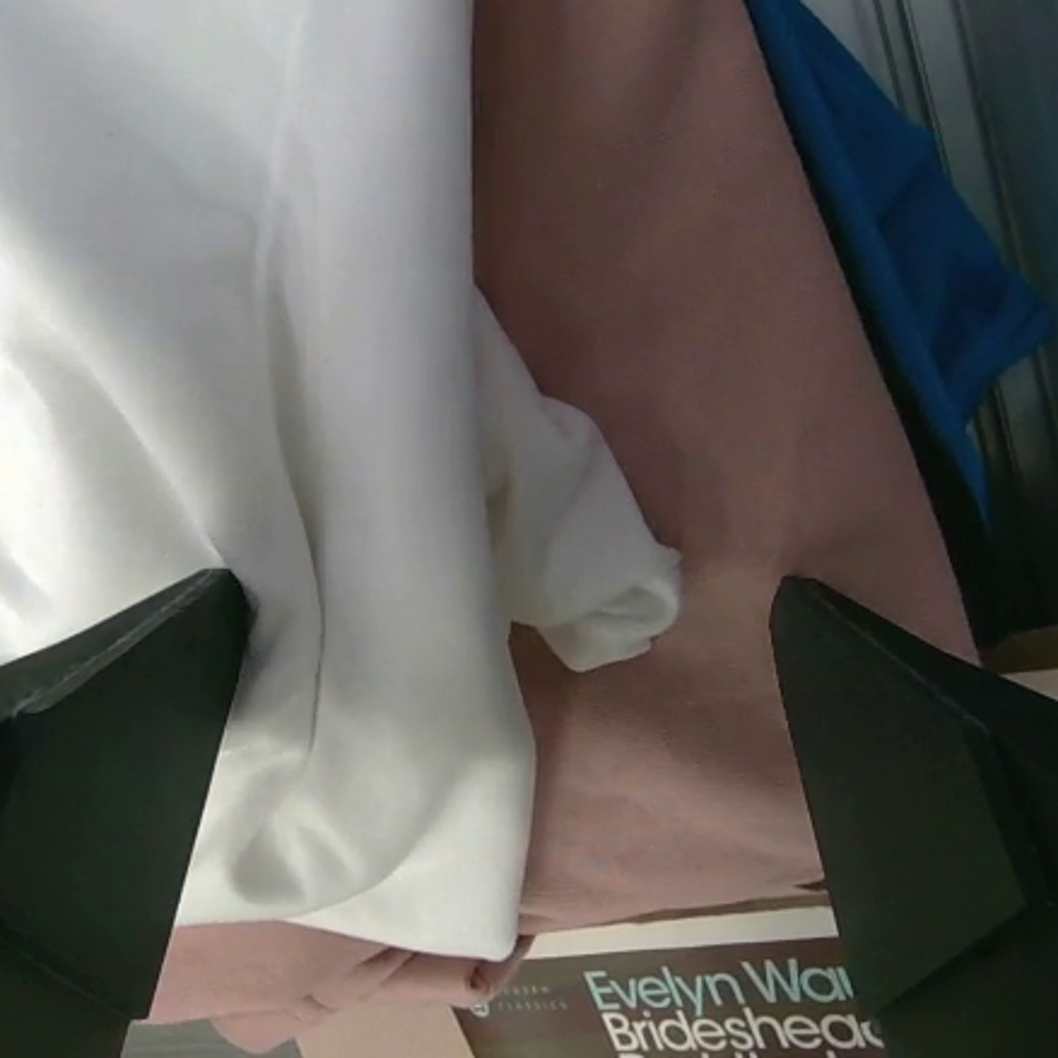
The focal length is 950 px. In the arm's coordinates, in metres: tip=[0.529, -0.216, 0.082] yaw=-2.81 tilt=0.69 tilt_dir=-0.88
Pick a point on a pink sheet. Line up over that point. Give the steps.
Pink sheet: at (654, 261)
Spot straight below the gripper: (504, 592)
Gap right in the image ~ 0.021 m
Gap up in the image ~ 0.051 m
Image right, in the arm's axes = (cos(yaw), sin(yaw)) = (cos(-2.81), sin(-2.81)) = (-0.946, -0.326)
Image up, in the arm's axes = (-sin(yaw), cos(yaw)) = (0.326, -0.946)
Move = gap right * image right + gap up * image up = 0.021 * (-0.946, -0.326) + 0.051 * (0.326, -0.946) = (-0.003, -0.055) m
Goal = tip + move = (0.529, -0.216) + (-0.003, -0.055) = (0.526, -0.271) m
Distance to move = sqrt((-0.003)**2 + (-0.055)**2) = 0.055 m
Lined up to begin with (within 0.02 m)? 0.055 >= 0.02, so no
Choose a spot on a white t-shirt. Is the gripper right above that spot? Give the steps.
White t-shirt: at (119, 316)
Spot straight below the gripper: (504, 592)
Gap right in the image ~ -0.047 m
Gap up in the image ~ 0.044 m
Image right, in the arm's axes = (cos(yaw), sin(yaw)) = (cos(-2.81), sin(-2.81)) = (-0.946, -0.326)
Image up, in the arm's axes = (-sin(yaw), cos(yaw)) = (0.326, -0.946)
Move = gap right * image right + gap up * image up = -0.047 * (-0.946, -0.326) + 0.044 * (0.326, -0.946) = (0.059, -0.026) m
Goal = tip + move = (0.529, -0.216) + (0.059, -0.026) = (0.588, -0.242) m
Distance to move = sqrt(0.059**2 + (-0.026)**2) = 0.064 m
Lined up (within 0.02 m)? 0.064 >= 0.02, so no
